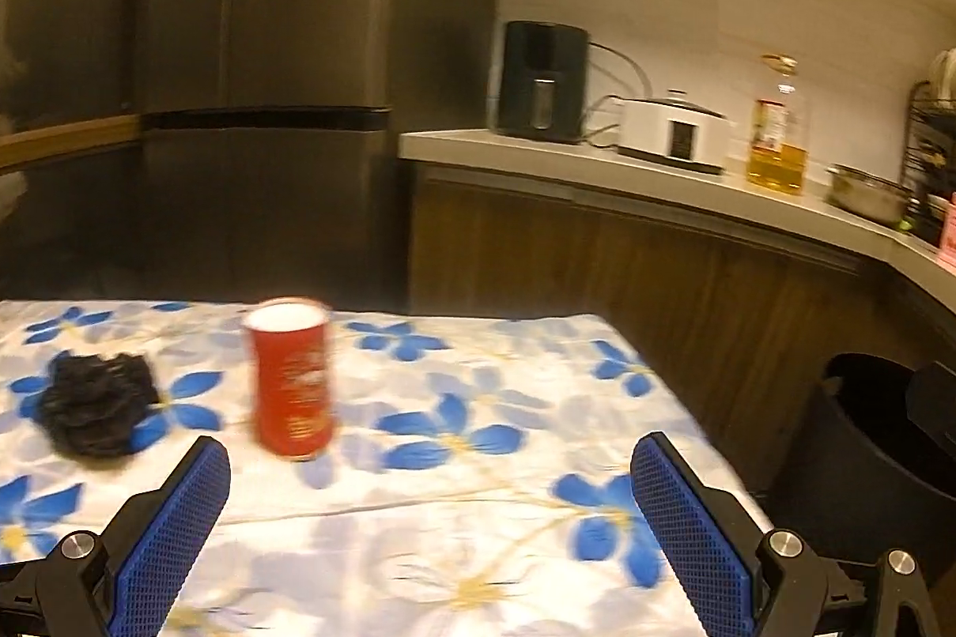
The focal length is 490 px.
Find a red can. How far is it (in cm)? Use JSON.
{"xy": [294, 424], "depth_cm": 28.2}
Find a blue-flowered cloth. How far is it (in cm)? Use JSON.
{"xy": [447, 609], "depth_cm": 20.0}
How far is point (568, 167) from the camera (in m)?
0.80
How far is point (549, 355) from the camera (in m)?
0.48
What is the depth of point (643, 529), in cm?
25.5
